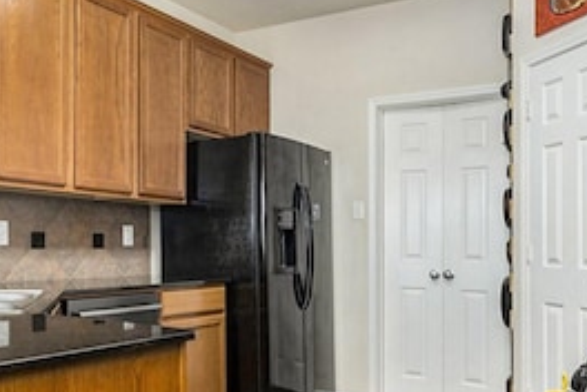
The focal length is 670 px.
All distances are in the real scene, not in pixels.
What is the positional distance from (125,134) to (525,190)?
203 cm

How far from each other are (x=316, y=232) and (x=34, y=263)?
175 cm

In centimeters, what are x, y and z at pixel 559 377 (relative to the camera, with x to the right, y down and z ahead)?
(122, 85, 317)

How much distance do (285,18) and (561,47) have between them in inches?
79.6

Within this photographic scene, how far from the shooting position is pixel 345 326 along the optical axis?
14.7ft

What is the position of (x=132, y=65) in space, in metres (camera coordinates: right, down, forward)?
(-0.85, -0.67, 3.52)

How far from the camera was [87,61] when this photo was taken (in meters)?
3.24

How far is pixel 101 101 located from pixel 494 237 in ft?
7.92

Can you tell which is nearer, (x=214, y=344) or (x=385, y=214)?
(x=214, y=344)

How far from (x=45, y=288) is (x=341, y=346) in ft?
6.65

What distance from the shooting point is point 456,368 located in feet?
13.7

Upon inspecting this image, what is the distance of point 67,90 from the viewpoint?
3.11m

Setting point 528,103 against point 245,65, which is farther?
point 245,65

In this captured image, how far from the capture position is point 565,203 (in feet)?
10.4

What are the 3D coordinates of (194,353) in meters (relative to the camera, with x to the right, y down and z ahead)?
(-0.55, 0.86, 3.60)

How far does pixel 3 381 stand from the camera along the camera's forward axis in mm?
1050

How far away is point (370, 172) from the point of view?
4435mm

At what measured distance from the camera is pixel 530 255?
11.1 feet

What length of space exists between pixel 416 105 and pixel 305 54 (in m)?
0.88

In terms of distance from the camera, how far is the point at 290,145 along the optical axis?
159 inches

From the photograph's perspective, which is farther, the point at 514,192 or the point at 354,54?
the point at 354,54
